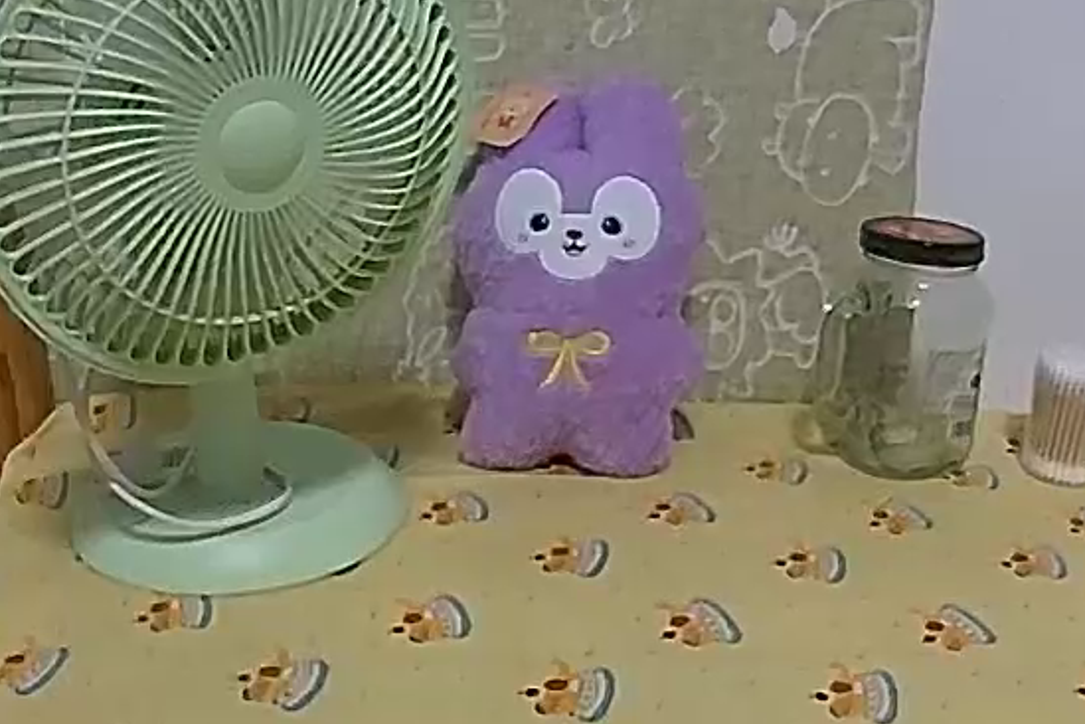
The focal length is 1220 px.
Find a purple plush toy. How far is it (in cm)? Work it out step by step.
Location: (572, 220)
Edge pixels: (578, 97), (578, 465)
Apparent span = 465 - 97 = 368 px
Actual span ~ 21.4 cm
Distance = focal length * actual span / apparent span = 1220 * 21.4 / 368 = 70.9 cm
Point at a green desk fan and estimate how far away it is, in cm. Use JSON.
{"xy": [210, 123], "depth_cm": 41.7}
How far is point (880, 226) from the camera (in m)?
0.656
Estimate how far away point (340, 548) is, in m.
0.578
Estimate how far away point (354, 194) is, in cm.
47.8
